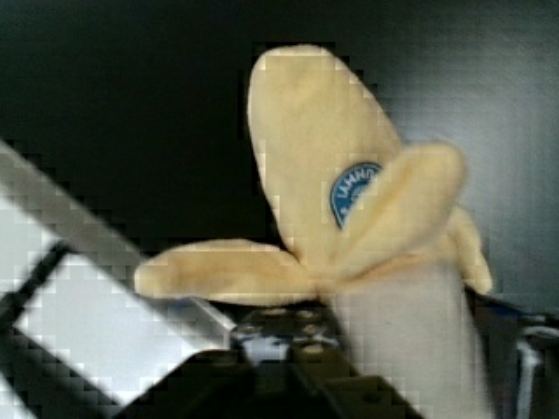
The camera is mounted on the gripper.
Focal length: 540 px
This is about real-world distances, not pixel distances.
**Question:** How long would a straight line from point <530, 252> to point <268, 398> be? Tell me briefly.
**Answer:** The estimated distance from point <268, 398> to point <530, 252> is 195 mm.

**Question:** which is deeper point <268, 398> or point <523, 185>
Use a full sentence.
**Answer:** Between point <268, 398> and point <523, 185>, the more distant from the lens is point <523, 185>.

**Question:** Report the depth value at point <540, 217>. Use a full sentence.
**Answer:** In this image, the depth of point <540, 217> is roughly 256 mm.

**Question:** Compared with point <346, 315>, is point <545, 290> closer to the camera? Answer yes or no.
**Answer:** no

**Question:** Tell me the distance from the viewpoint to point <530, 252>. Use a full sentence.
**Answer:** The distance from the camera to point <530, 252> comes out to 256 mm.

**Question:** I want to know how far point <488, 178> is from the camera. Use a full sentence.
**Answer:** From where the picture was taken, point <488, 178> is about 257 mm away.

